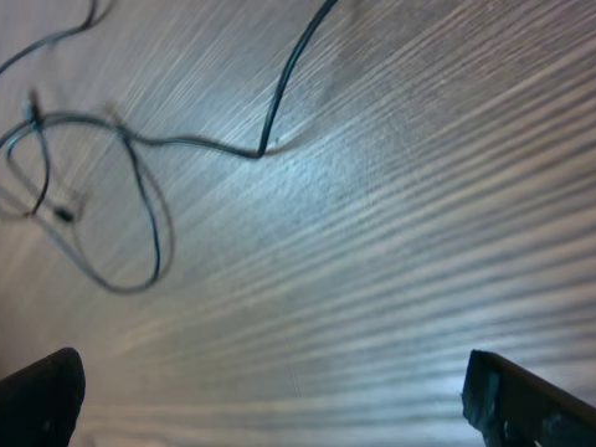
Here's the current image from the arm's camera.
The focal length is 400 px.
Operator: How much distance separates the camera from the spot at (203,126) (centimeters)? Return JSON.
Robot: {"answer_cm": 23}
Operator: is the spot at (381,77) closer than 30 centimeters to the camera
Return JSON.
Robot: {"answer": true}
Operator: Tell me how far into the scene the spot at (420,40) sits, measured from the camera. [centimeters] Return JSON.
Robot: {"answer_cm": 16}
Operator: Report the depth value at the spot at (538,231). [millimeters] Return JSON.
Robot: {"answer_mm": 154}
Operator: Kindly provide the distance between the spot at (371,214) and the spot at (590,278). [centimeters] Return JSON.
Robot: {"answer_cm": 9}
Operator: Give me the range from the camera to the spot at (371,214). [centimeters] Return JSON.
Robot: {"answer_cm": 19}
